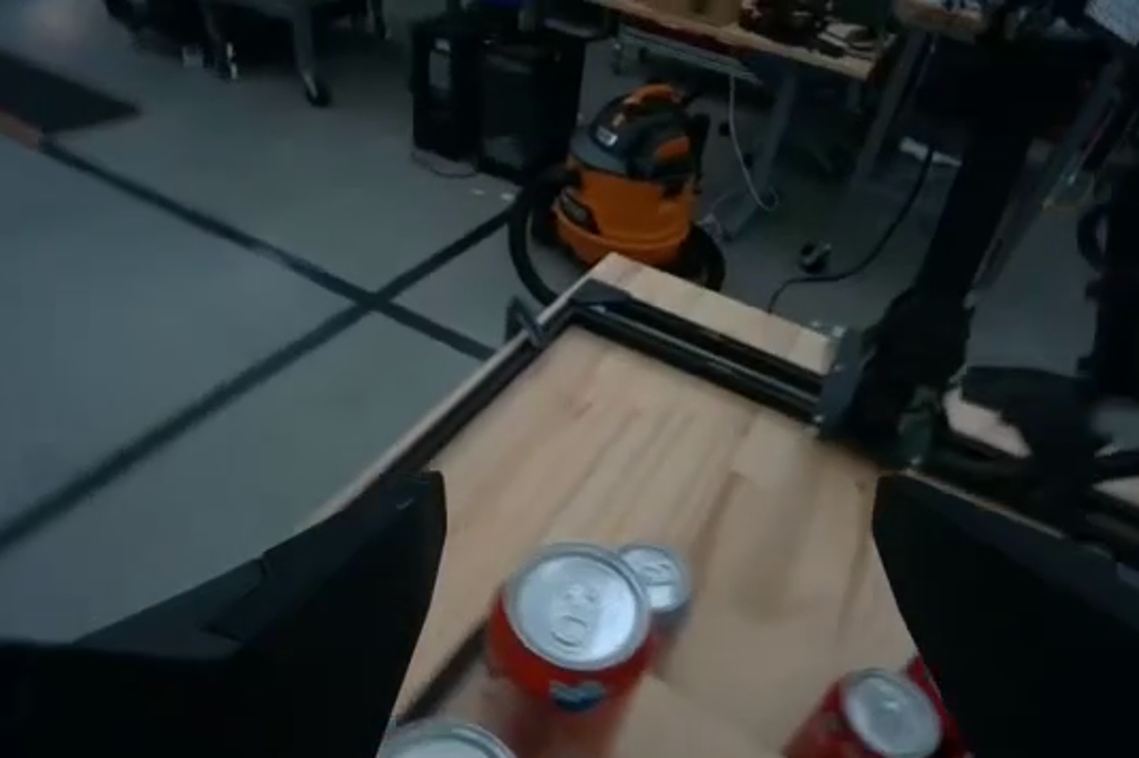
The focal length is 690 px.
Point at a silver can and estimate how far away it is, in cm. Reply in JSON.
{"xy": [658, 565], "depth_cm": 44.8}
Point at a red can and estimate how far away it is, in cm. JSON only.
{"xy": [569, 627], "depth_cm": 24.7}
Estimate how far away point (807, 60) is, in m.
2.445
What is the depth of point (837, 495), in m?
0.693
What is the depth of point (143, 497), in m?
1.506
